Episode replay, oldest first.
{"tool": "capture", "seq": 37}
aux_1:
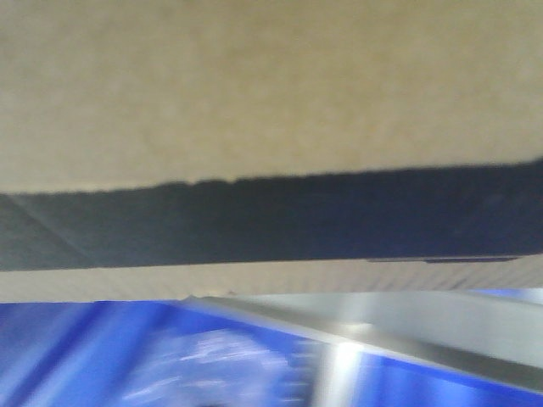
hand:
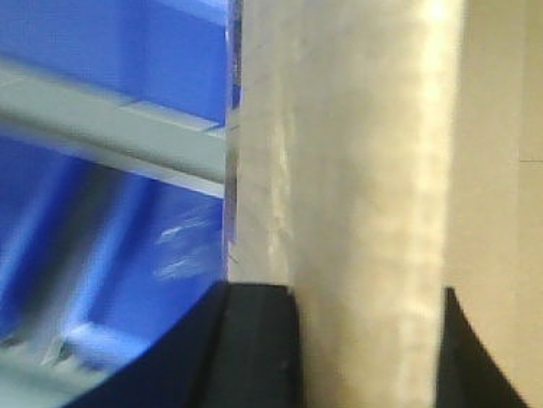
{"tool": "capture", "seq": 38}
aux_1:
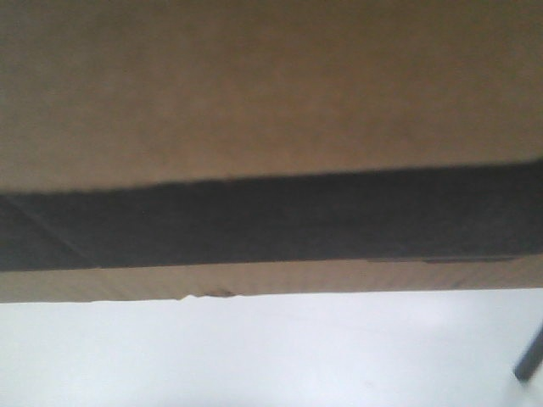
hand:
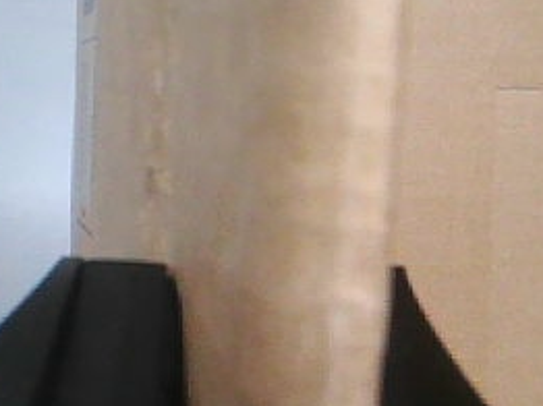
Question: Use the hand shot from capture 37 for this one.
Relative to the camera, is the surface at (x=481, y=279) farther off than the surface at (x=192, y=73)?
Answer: no

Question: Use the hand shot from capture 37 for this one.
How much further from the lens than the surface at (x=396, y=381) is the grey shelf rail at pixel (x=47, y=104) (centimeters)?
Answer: 51.5

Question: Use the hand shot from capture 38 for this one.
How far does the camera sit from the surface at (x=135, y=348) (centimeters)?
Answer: 9.4

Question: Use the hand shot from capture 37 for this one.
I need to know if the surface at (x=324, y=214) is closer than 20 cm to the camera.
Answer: yes

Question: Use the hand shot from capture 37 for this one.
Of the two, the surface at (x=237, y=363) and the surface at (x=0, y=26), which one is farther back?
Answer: surface at (x=0, y=26)

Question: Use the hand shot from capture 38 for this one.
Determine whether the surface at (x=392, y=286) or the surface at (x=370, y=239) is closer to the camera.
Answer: surface at (x=370, y=239)

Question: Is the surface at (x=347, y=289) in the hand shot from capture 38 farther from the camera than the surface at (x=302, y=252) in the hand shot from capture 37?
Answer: no

